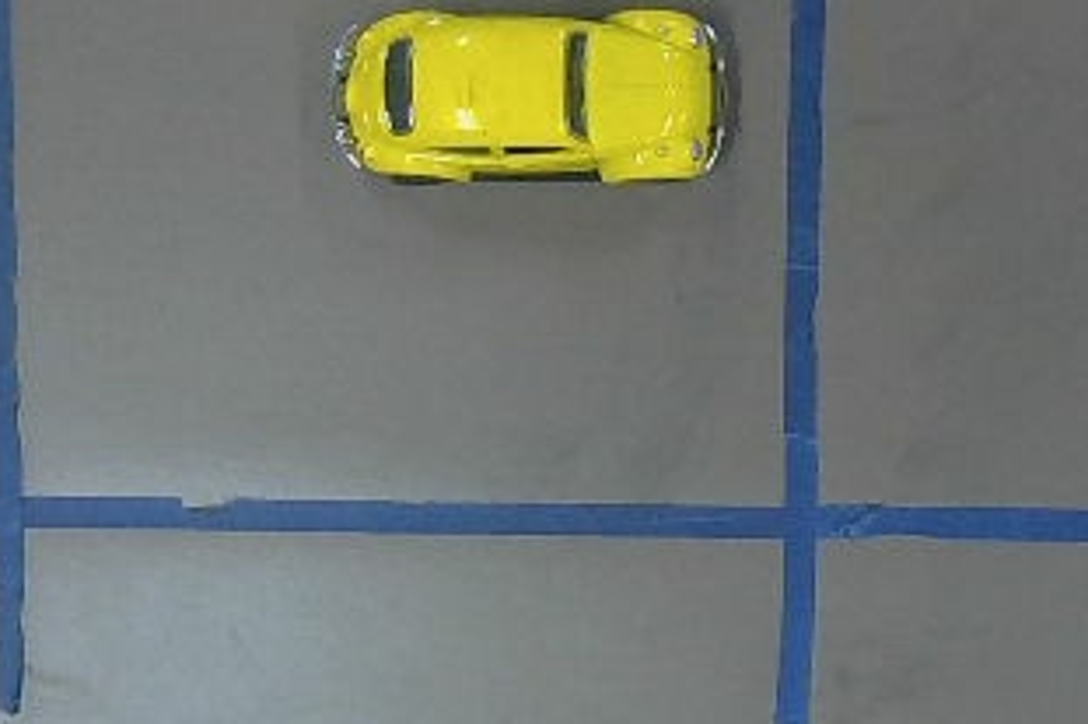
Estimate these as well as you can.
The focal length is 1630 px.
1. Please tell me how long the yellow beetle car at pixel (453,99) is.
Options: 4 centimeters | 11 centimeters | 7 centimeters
11 centimeters
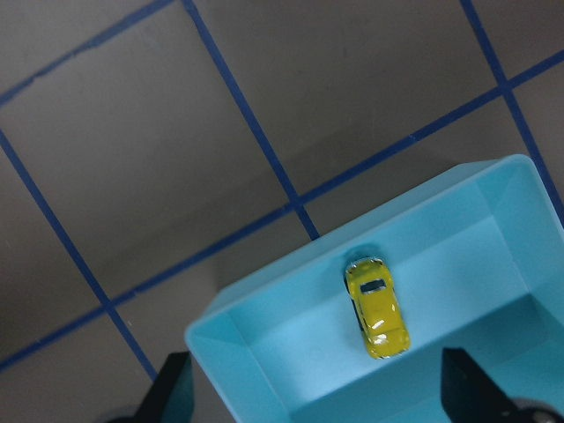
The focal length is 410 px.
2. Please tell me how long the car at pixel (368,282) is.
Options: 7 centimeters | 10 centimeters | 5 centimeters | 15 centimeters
10 centimeters
